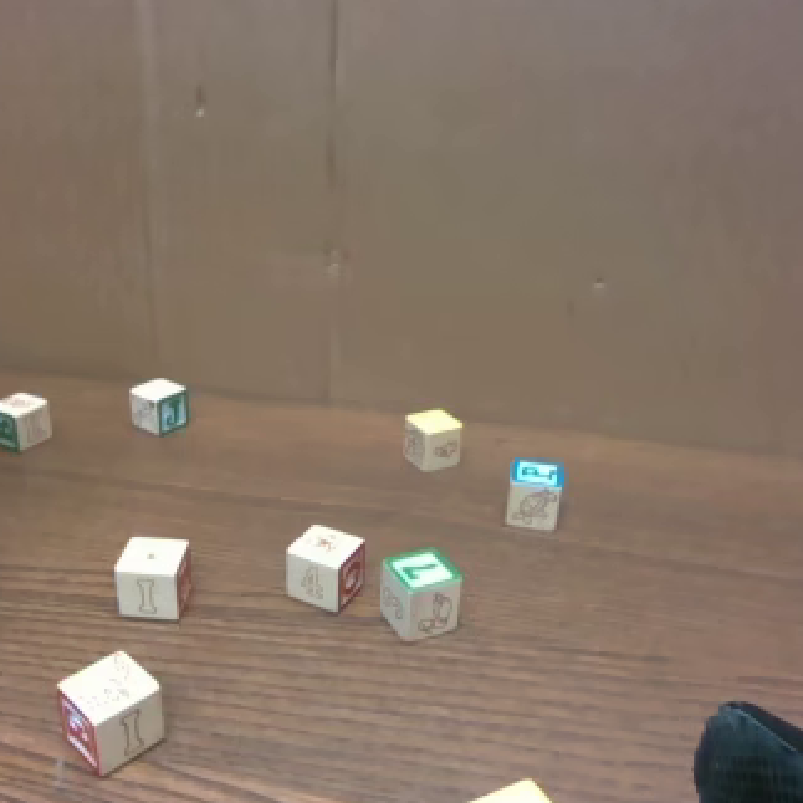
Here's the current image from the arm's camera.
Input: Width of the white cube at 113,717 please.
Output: 0.040m wide.
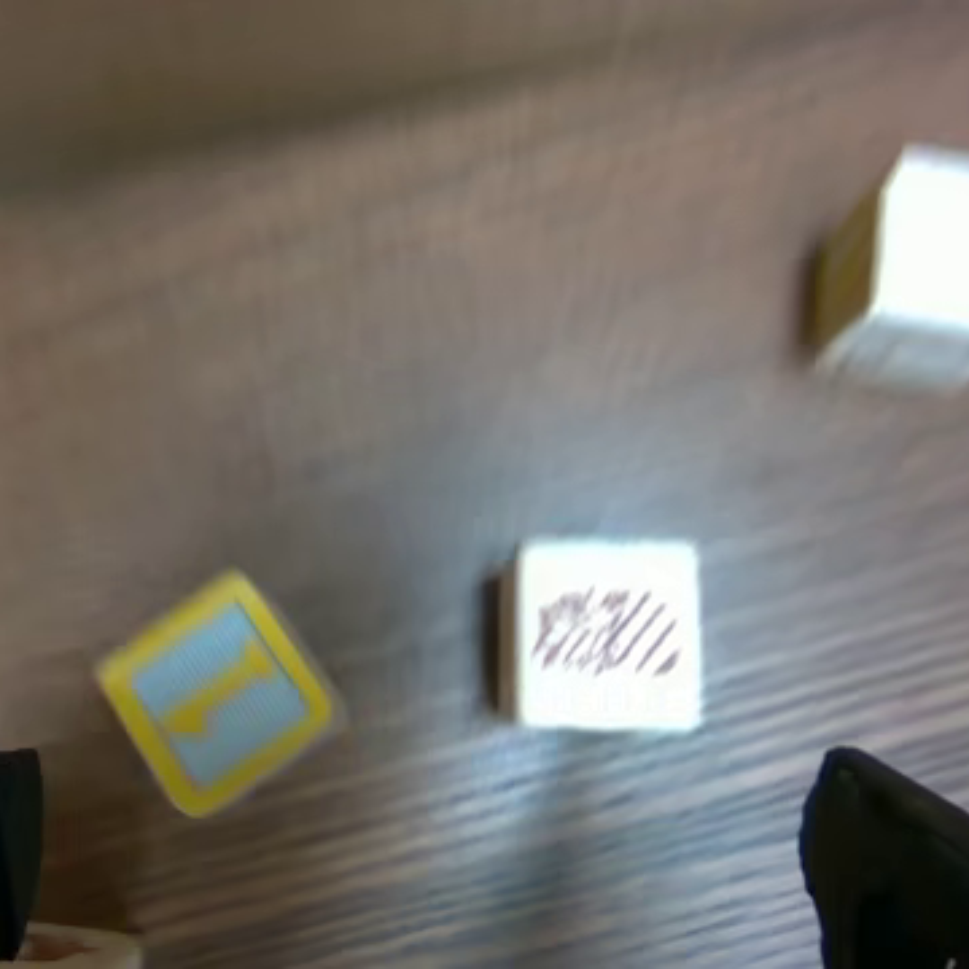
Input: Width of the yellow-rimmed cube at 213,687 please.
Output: 0.030m wide.
